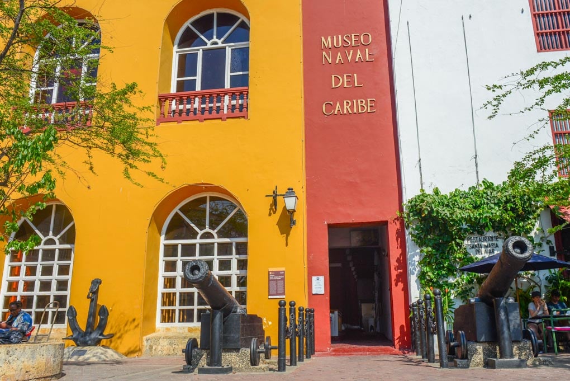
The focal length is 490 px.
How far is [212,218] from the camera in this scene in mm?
10992

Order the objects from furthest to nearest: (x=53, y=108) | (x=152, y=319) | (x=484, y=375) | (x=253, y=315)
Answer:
1. (x=152, y=319)
2. (x=53, y=108)
3. (x=253, y=315)
4. (x=484, y=375)

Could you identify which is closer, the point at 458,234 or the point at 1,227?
the point at 458,234

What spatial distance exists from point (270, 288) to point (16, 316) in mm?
4906

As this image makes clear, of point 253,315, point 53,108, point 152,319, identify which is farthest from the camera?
point 152,319

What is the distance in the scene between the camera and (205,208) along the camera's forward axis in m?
11.1

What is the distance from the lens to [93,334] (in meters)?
9.41

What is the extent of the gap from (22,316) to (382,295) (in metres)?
8.41

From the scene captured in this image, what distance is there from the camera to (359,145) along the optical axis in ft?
34.2

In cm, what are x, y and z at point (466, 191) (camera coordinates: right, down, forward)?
(364, 2, 979)

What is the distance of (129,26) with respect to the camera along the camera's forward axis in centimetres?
1176

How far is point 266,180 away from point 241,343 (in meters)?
4.24

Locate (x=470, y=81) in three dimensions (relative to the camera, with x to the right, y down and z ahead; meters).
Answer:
(4.01, -2.36, 10.55)

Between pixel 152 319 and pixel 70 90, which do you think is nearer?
pixel 70 90

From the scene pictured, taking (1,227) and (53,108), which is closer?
(53,108)

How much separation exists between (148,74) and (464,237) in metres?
7.82

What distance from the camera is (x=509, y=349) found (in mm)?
6160

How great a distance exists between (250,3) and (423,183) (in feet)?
19.1

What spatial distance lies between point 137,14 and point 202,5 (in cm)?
158

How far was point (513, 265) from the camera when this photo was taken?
18.8 feet

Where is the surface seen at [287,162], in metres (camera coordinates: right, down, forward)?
(0.05, -0.59, 10.38)

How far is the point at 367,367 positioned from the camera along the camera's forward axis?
7.01 m

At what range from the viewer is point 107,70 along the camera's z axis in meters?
11.5
